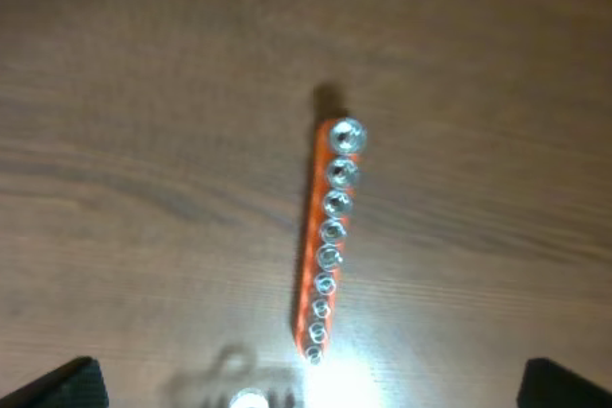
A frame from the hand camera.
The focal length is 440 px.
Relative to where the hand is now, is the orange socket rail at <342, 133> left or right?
The side of the gripper that the orange socket rail at <342, 133> is on is the right.
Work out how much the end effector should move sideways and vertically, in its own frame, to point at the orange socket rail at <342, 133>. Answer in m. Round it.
To center the orange socket rail at <342, 133> on the tool axis, the gripper moves 0.01 metres to the right and 0.02 metres up.
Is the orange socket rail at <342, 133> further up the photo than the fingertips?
Yes.
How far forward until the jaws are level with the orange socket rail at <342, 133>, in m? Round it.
Depth-wise, along the approach, the orange socket rail at <342, 133> lies in front of the fingers by 0.13 metres.
